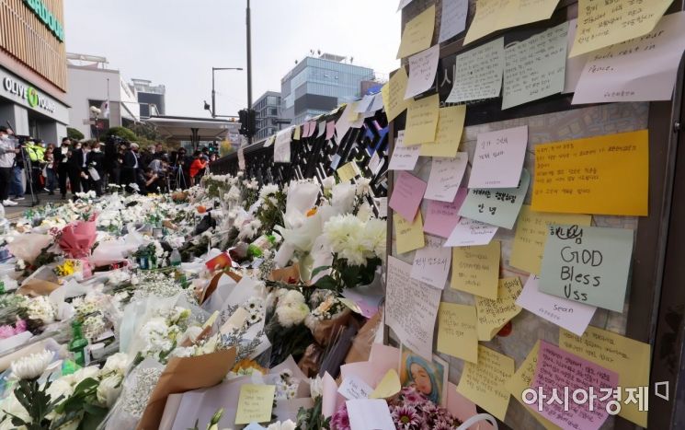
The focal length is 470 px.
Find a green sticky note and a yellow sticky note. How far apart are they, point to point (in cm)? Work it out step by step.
Green sticky note: pixel (587, 264), depth ~ 43.8 cm
Yellow sticky note: pixel (593, 175), depth ~ 43.6 cm
Offset in the image plane ~ 8.3 cm
Depth offset = 43.8 - 43.6 = 0.2 cm
Distance = sqrt(offset in the image plane**2 + depth offset**2) = sqrt(8.3**2 + 0.2**2) = 8.3 cm
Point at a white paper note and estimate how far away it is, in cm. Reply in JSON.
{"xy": [411, 307], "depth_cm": 66.4}
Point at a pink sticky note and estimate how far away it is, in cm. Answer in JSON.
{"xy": [499, 158], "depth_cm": 52.0}
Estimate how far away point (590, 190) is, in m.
0.437
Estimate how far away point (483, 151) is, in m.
0.541
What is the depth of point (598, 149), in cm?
43.2
